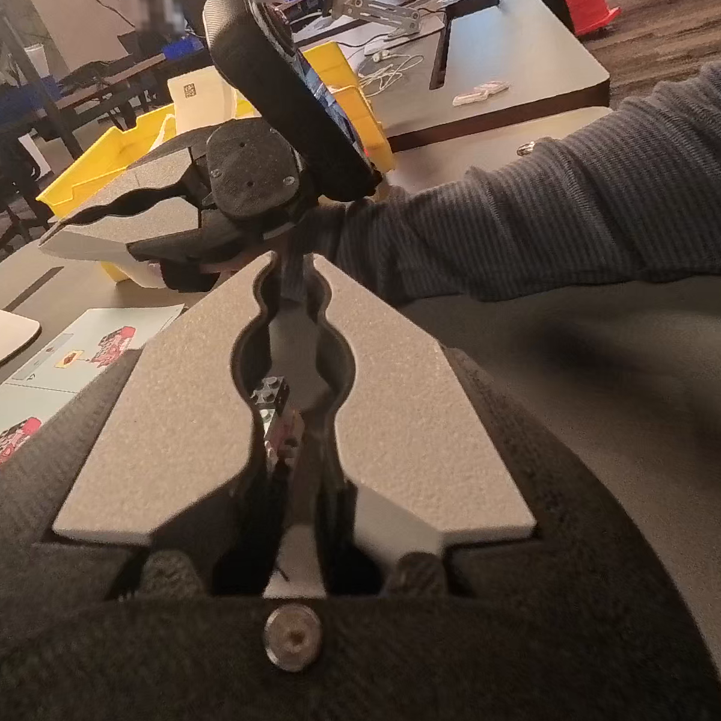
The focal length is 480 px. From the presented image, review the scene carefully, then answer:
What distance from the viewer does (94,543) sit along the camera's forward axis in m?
0.062

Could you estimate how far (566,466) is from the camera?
80 mm

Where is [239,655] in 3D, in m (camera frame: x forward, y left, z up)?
(0.051, 0.013, -0.029)

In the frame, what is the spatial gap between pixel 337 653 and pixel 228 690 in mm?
11

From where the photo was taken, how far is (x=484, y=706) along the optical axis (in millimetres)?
51

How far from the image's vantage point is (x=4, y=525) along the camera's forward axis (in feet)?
0.202

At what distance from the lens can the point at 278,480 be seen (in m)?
0.219

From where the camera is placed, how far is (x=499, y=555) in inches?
2.67

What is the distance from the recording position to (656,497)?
0.587 ft

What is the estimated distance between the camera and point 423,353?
97mm

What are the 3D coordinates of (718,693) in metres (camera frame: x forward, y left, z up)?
(0.059, -0.036, -0.033)

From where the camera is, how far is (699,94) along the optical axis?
0.232 meters

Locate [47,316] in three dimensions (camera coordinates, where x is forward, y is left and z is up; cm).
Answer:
(42.2, 30.0, 4.3)
